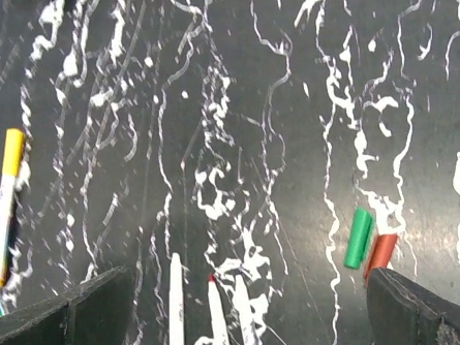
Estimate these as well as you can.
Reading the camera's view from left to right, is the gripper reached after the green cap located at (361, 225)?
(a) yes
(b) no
(b)
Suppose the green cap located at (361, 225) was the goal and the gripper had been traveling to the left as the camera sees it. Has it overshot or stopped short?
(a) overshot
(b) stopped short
(a)
